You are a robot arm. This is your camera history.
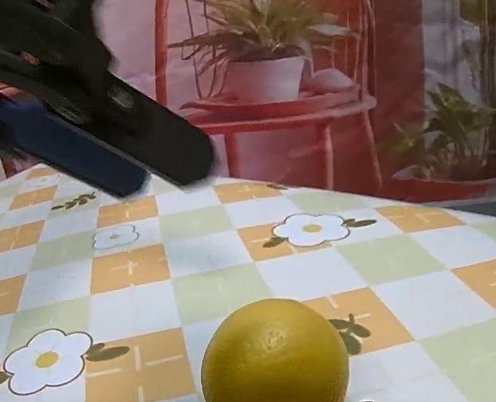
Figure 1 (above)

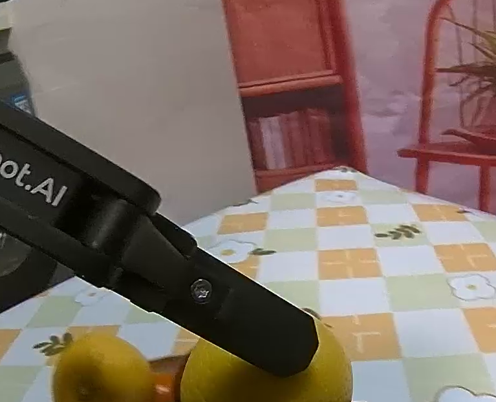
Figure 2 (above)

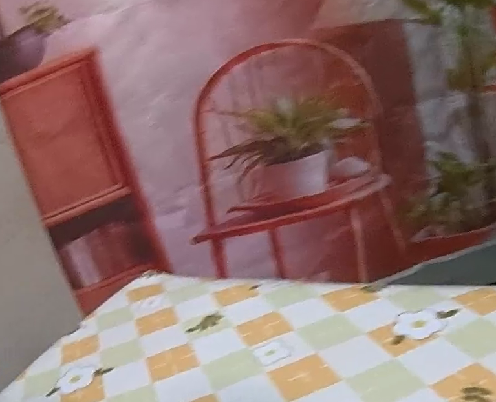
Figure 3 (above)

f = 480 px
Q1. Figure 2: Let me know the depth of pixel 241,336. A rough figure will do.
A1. 4 in, roughly.

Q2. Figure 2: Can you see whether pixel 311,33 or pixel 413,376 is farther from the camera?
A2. Pixel 311,33 is the more distant one.

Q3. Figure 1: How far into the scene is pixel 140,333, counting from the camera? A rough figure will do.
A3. Depth: 10 in.

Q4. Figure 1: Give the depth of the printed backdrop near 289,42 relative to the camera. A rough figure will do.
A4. 34 in, roughly.

